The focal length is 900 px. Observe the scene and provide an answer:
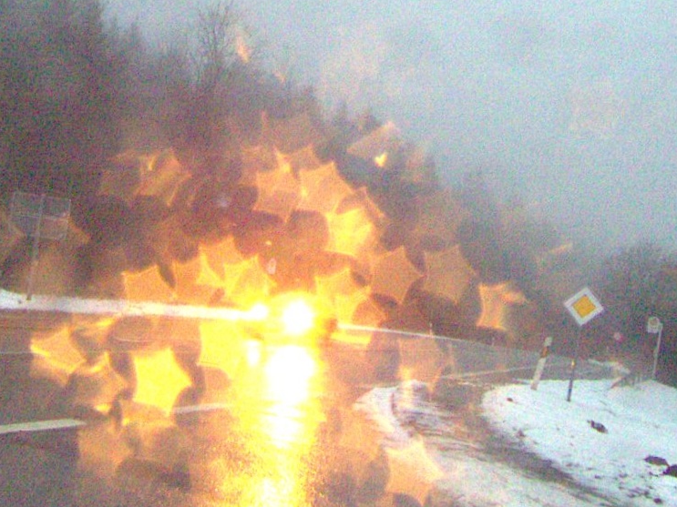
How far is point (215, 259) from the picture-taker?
55099 millimetres

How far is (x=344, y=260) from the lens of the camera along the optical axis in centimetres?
6605

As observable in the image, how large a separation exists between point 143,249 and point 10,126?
14588mm

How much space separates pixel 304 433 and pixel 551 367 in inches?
392

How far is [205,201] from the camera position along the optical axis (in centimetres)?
5577

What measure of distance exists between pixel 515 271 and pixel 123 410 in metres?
11.2

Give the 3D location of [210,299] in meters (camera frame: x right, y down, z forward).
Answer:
(-6.99, 2.38, 48.00)

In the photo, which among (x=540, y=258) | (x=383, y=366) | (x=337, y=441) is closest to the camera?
(x=337, y=441)

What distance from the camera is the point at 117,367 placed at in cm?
1333

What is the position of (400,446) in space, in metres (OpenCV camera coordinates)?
(0.66, 2.02, 9.76)

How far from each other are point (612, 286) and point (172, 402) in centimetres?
1059

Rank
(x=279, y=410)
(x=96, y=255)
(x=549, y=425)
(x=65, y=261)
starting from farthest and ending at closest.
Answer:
(x=96, y=255) → (x=65, y=261) → (x=549, y=425) → (x=279, y=410)

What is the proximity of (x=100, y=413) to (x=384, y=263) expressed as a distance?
6366 centimetres

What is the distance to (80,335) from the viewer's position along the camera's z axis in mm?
17593

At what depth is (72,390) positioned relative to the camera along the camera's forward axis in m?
10.1

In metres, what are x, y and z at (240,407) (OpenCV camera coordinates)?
(-1.21, 1.81, 10.86)

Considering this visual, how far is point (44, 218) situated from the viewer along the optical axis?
1066 inches

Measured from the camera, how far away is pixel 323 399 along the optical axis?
1304 cm

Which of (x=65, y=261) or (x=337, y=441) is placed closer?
(x=337, y=441)

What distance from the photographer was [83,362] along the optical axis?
13.2 metres

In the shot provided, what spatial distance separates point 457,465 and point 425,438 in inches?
67.0

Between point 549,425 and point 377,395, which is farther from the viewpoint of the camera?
point 377,395

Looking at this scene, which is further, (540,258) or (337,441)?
(540,258)
